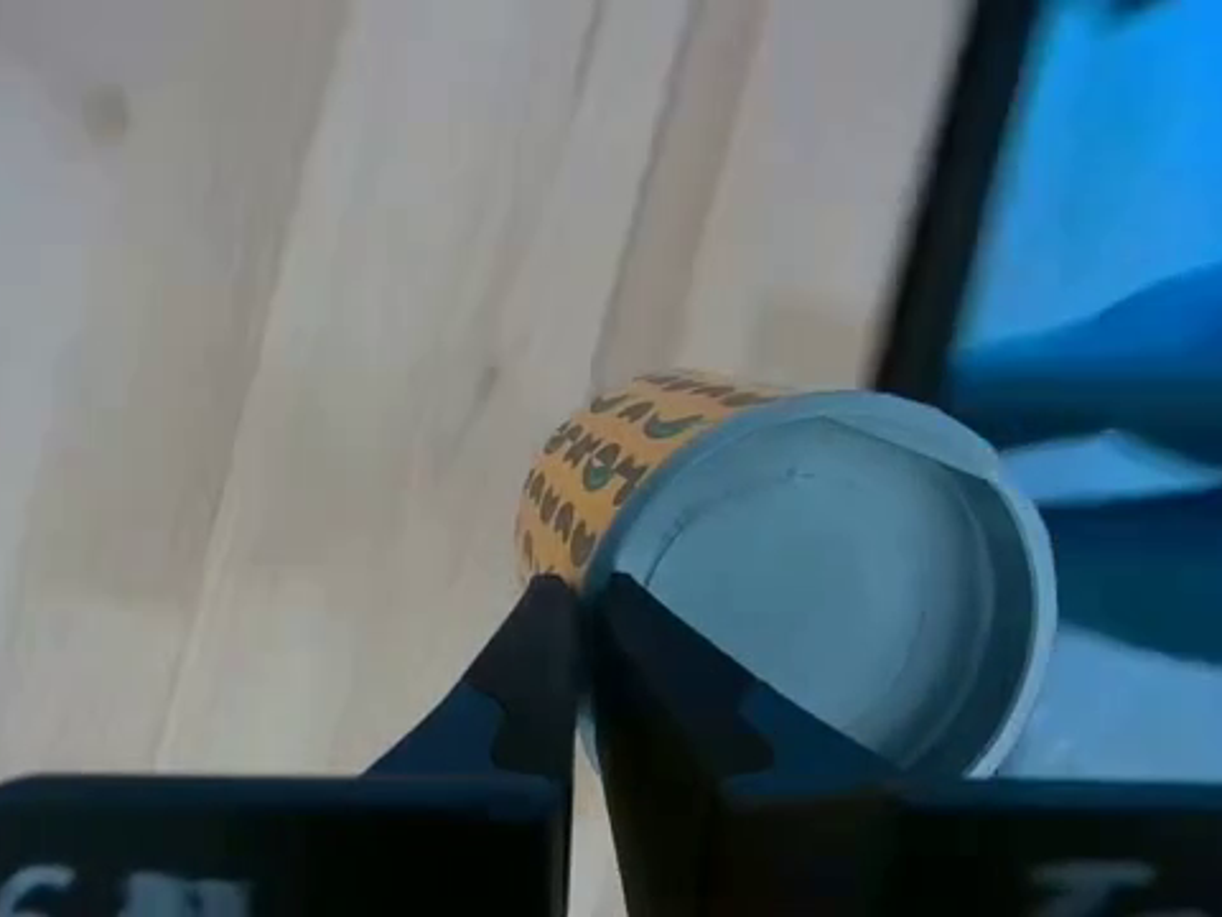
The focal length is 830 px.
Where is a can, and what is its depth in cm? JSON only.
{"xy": [813, 518], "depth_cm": 12.3}
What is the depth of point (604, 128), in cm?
24.1
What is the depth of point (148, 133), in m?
0.213
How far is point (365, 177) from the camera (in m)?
0.226
